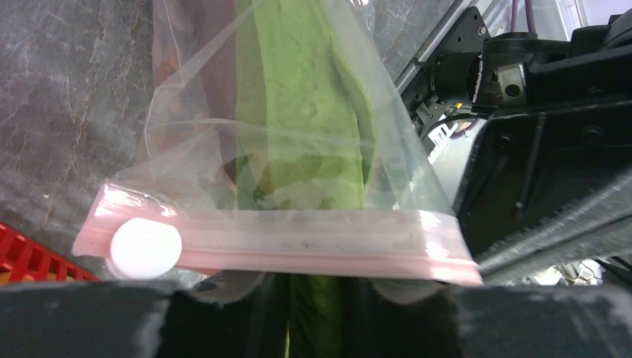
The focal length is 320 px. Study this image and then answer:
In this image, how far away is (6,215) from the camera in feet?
0.851

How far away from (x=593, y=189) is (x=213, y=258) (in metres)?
0.123

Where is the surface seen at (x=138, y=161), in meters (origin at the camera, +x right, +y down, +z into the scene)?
(-0.168, -0.017, 0.294)

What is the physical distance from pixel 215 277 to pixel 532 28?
1.997 ft

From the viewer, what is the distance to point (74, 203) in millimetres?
279

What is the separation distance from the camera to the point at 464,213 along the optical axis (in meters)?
0.128

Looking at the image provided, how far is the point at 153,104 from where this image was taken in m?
0.287

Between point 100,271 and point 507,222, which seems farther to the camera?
point 100,271

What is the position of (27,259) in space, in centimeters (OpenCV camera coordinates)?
(-21.6, 5.9, 23.5)

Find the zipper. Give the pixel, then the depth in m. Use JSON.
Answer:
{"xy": [298, 242], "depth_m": 0.095}

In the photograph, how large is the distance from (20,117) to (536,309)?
0.339 meters

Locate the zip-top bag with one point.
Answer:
(187, 150)

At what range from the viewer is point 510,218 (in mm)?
114

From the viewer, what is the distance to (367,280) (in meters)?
0.077

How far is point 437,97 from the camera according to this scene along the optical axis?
0.429m

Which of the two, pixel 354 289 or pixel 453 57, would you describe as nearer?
pixel 354 289

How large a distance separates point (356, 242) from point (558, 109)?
10.2cm

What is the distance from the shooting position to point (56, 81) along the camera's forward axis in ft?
0.826

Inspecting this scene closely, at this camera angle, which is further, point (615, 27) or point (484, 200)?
point (615, 27)
